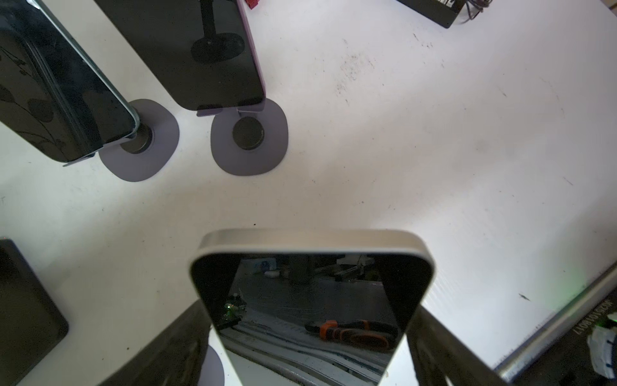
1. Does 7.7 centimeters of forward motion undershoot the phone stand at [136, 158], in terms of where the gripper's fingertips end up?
Yes
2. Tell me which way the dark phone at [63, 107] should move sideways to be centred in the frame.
right
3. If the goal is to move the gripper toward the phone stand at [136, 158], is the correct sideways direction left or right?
left
